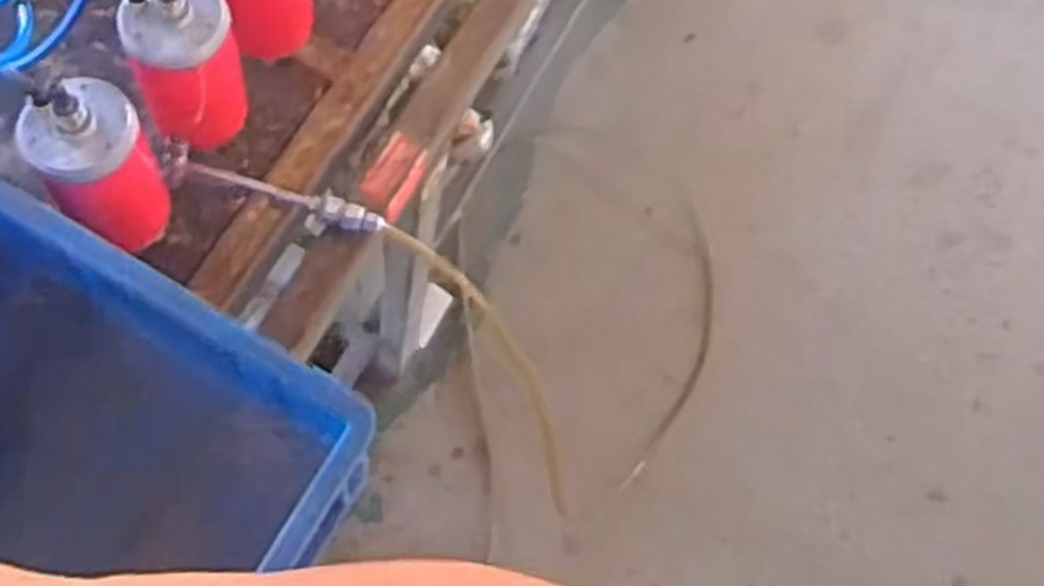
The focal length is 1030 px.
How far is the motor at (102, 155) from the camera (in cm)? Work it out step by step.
Opposite edges: (39, 87), (160, 242)
Physical span ≈ 13.8 cm
Apparent span = √((160 − 39)² + (242 − 87)²) = 197 px
Distance from the camera = focal length × physical span / apparent span = 1030 × 13.8 / 197 = 72.2 cm
